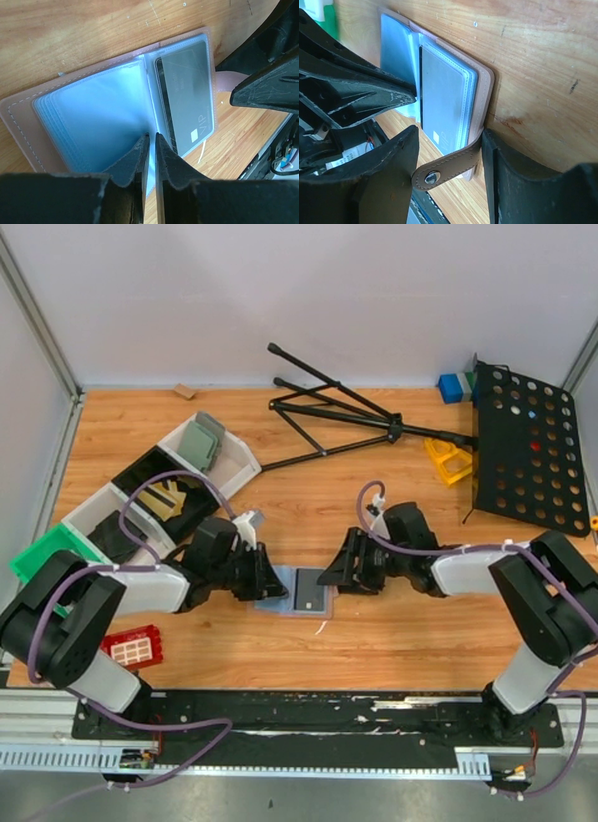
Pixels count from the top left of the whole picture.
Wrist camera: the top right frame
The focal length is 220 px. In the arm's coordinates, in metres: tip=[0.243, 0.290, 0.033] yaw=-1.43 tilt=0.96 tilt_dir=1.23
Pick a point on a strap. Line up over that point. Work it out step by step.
Strap: at (448, 163)
Where the gripper would land: (464, 124)
Error right in the image ~ 0.020 m (as if seen from straight overhead; perspective puts the point's pixel left of the landing spot)
Error up in the image ~ -0.006 m
Image right, in the arm's axes = (cos(yaw), sin(yaw)) = (cos(-1.43), sin(-1.43)) = (0.140, -0.990)
Image up, in the arm's axes = (-sin(yaw), cos(yaw)) = (0.990, 0.140)
Move = error right * image right + error up * image up = 0.020 * (0.140, -0.990) + (-0.006) * (0.990, 0.140) = (-0.003, -0.021) m
Target = tip + move = (0.243, 0.290) + (-0.003, -0.021) = (0.240, 0.269) m
Distance to move = sqrt((-0.003)**2 + (-0.021)**2) = 0.021 m
Lined up already (within 0.02 m)? 0.021 >= 0.02, so no
